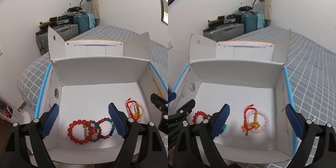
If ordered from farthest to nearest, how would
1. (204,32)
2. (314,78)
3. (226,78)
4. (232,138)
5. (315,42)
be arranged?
(315,42)
(204,32)
(314,78)
(226,78)
(232,138)

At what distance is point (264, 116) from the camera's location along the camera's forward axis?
0.233 metres

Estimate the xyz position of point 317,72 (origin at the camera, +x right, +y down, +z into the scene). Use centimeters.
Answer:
(44.5, -8.2, 40.2)

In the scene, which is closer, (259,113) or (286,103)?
(286,103)

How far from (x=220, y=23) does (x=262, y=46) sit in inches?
26.48

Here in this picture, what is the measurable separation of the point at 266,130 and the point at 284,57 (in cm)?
22.9

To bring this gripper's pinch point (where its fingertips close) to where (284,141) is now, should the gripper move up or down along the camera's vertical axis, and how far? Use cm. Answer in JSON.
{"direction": "down", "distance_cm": 9.6}

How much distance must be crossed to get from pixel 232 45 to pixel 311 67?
536 millimetres

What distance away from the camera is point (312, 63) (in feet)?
1.512

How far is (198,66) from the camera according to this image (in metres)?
0.238

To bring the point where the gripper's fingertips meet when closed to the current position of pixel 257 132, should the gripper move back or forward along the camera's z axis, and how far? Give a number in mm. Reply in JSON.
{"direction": "forward", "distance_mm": 75}

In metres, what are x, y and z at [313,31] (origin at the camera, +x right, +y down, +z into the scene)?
(0.788, -0.706, 0.631)

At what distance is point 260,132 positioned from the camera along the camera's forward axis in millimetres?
204

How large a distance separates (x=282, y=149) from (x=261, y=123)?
105 millimetres

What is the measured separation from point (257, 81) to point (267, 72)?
0.054 metres

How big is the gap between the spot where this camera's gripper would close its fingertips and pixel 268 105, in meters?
0.142

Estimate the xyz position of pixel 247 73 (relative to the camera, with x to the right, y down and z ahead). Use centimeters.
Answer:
(-1.4, -3.2, 25.2)

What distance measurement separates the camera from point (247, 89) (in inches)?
11.71

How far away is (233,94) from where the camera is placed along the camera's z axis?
28.4cm

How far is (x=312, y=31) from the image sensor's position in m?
0.640

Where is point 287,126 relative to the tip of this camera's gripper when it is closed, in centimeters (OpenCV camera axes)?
(6.0, 5.1, 0.7)

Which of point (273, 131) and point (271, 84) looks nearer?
point (273, 131)

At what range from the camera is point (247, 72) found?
247mm

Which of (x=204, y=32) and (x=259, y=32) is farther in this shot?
(x=259, y=32)

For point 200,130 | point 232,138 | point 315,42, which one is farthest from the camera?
point 315,42

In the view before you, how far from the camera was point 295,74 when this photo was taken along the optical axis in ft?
1.213

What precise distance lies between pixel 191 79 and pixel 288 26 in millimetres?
1257
